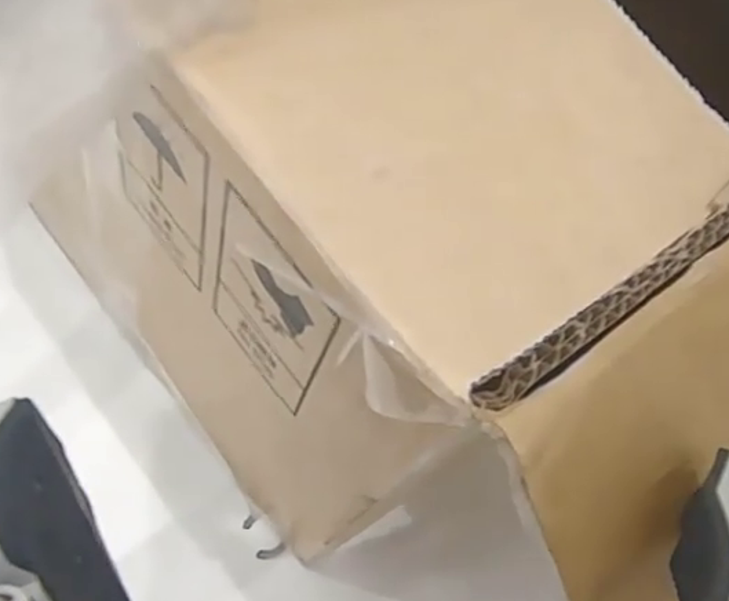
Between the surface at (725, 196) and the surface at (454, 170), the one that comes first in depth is the surface at (454, 170).
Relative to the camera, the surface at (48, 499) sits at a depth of 10 centimeters.
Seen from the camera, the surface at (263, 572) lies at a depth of 23 centimeters.
